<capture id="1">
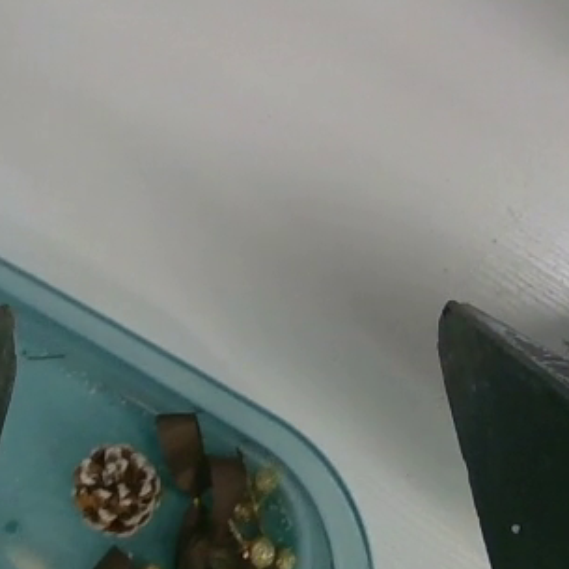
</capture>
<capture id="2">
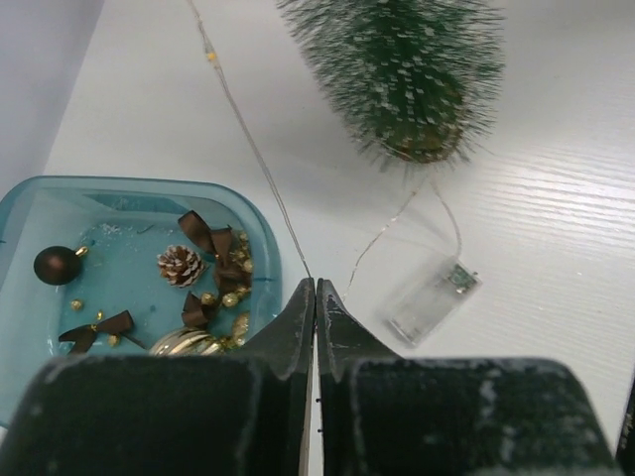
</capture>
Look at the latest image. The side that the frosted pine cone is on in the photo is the left.
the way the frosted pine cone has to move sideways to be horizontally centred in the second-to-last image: right.
